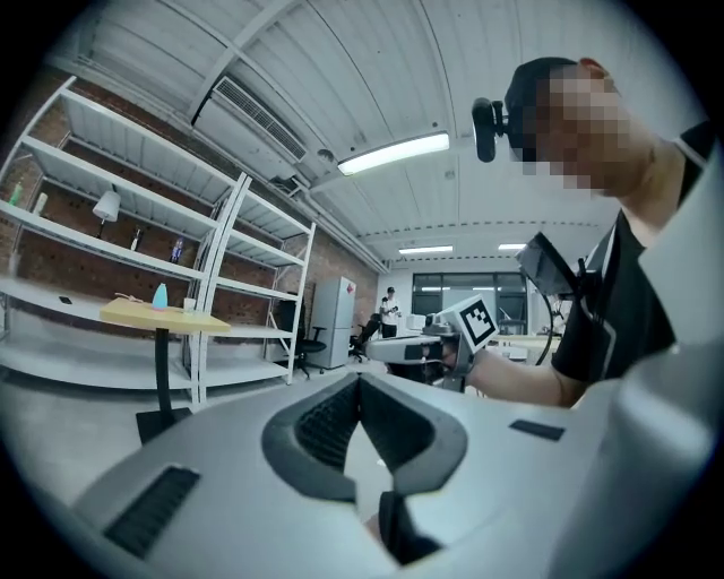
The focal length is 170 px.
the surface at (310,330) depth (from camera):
2776 mm
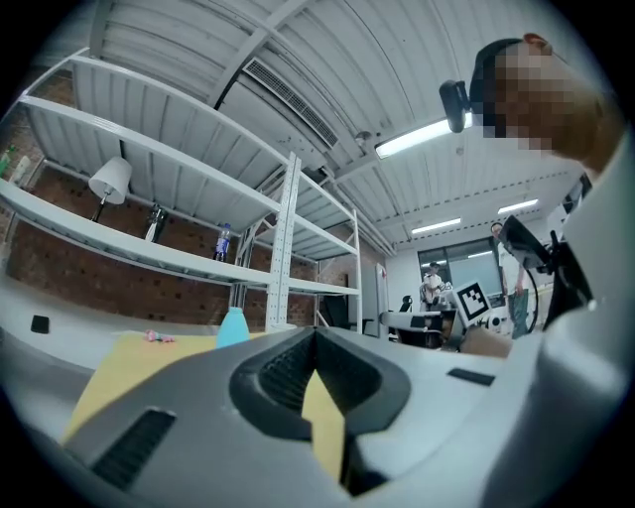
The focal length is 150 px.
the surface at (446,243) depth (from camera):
3802 mm
